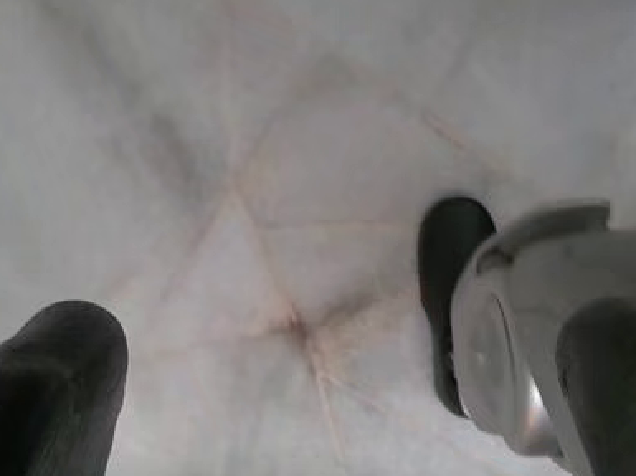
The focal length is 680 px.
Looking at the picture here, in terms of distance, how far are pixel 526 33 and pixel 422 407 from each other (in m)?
0.326

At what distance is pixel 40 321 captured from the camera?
9.0cm

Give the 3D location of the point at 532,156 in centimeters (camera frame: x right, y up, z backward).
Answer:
(17.8, 6.7, -57.4)

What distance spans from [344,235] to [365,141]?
0.081m

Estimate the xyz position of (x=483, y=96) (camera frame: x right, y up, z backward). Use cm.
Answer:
(13.5, 11.5, -57.1)

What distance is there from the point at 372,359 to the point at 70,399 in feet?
1.750

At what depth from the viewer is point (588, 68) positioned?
566 millimetres

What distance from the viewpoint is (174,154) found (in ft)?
1.930

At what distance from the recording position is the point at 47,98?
1.937ft

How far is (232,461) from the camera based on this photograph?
606mm

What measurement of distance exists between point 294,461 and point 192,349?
0.140 metres

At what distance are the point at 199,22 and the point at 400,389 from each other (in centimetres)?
35.9

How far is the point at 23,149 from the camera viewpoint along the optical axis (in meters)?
0.596

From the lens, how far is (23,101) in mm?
592

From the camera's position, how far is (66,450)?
0.071 meters

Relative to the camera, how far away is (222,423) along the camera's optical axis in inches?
23.80

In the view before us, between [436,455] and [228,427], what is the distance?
0.191m

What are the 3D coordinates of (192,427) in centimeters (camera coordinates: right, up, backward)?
(-11.6, -17.5, -60.6)
